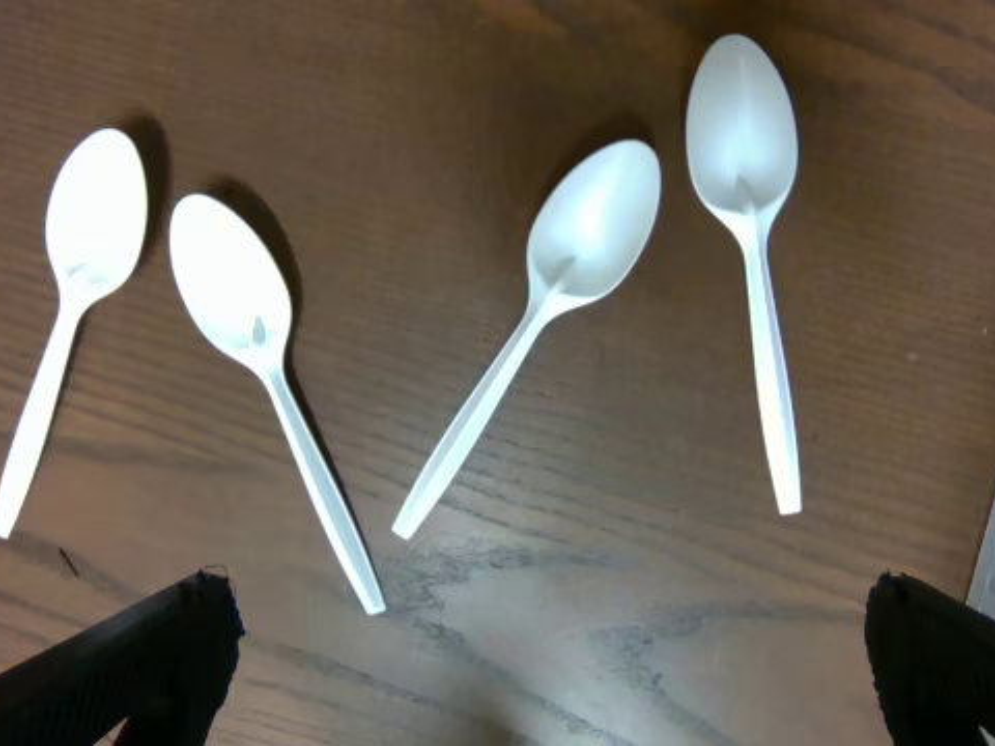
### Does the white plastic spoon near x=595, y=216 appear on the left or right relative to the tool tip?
Right

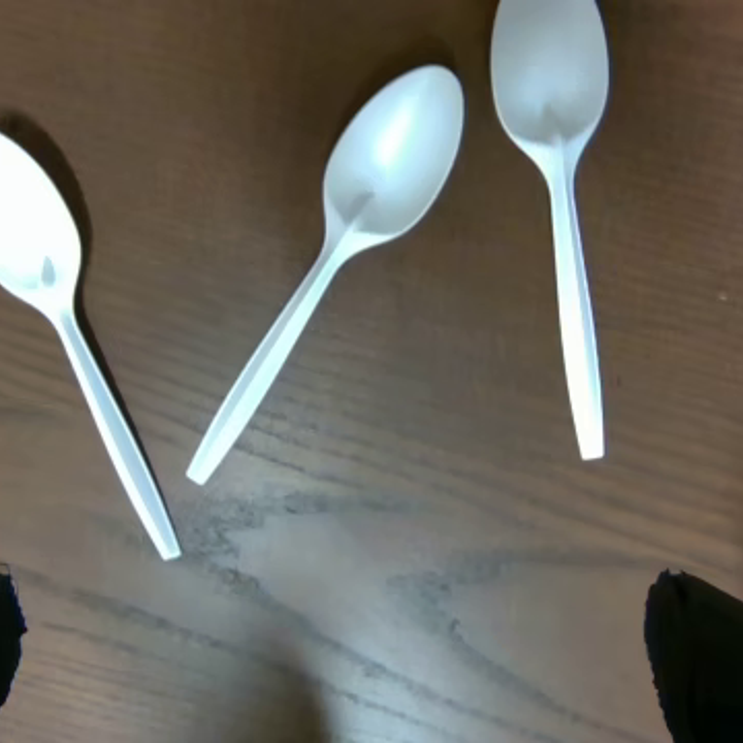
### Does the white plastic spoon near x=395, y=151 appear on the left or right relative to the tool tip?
Right

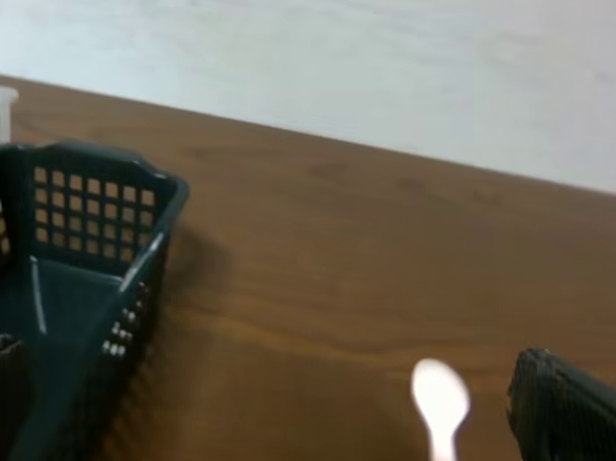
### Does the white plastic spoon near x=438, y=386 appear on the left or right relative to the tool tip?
Right

